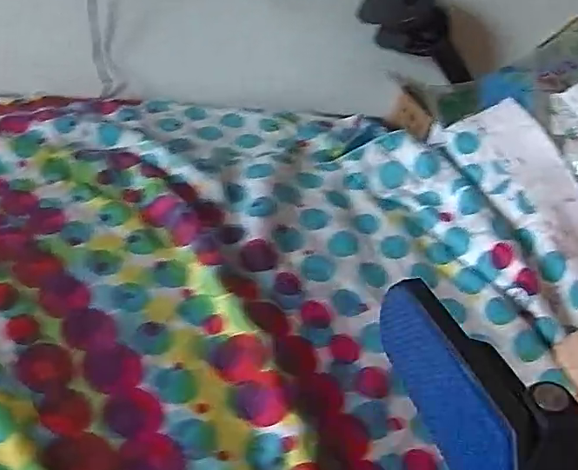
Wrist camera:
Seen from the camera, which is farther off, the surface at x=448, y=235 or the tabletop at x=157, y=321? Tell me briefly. The surface at x=448, y=235, I'd say.
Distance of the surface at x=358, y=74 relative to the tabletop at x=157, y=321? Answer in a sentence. I'd say 35.1 cm.
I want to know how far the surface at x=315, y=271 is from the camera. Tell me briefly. Around 36.6 cm.
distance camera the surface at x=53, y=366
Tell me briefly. About 26.5 cm from the camera.
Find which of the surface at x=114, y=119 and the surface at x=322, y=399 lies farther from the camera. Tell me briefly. The surface at x=114, y=119.
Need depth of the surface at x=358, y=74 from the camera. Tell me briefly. Depth: 53.9 cm.
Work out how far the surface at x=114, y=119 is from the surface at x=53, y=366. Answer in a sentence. They're about 27.3 cm apart.
